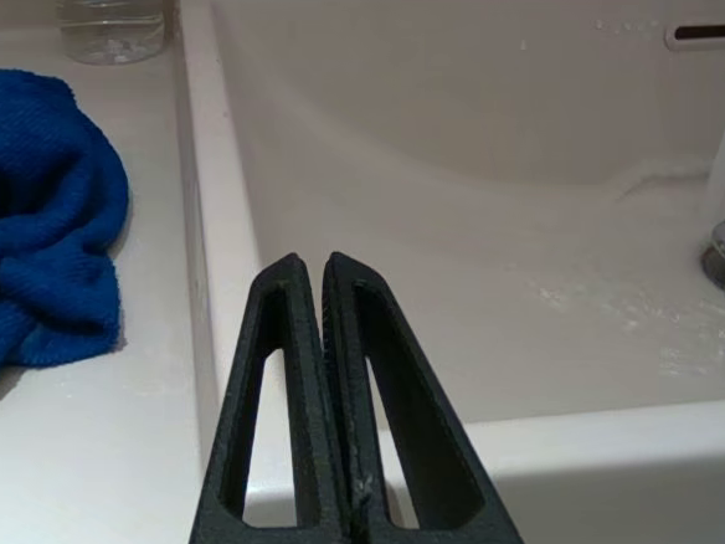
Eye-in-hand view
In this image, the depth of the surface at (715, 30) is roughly 501 mm.
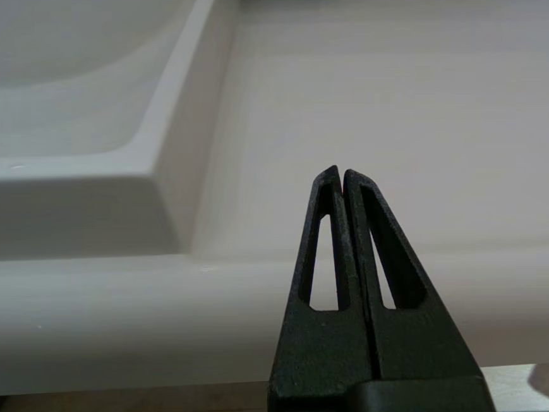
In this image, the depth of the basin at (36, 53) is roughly 452 mm.
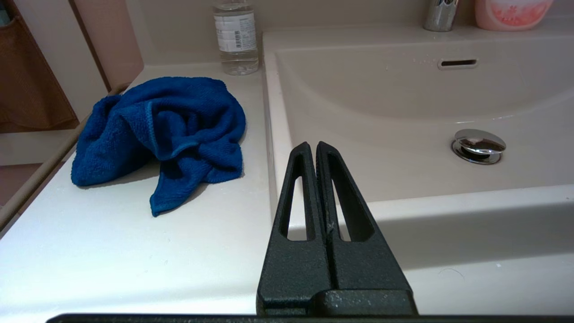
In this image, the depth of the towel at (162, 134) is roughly 249 mm.
